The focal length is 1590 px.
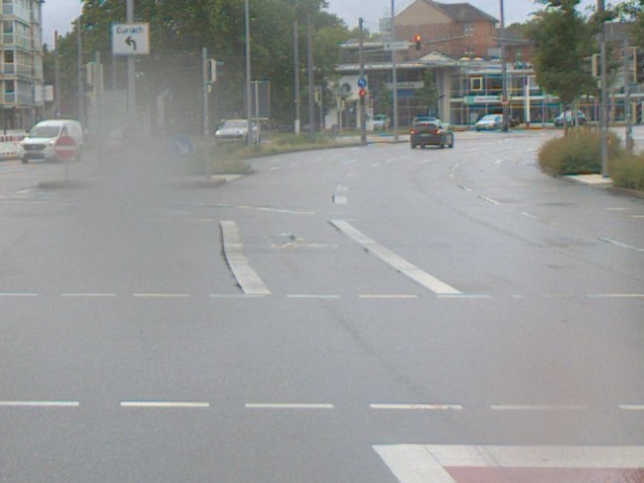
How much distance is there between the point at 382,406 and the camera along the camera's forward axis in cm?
908

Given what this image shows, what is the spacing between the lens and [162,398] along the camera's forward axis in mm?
9254

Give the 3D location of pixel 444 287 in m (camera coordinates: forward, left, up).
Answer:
(15.78, -1.16, -0.41)

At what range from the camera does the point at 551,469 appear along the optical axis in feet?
24.6

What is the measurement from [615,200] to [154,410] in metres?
24.2

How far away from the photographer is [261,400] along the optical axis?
9.18 metres

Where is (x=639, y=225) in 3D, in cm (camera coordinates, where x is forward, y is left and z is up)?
(2496, -474, 25)

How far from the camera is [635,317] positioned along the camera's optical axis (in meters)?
13.6

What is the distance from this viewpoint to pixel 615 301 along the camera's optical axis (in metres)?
14.8

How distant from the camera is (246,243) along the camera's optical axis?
21.1 metres

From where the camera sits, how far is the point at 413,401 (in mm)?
9270

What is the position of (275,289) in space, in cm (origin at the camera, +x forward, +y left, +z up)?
(1539, 45, -44)

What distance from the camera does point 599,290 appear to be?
15.6 metres
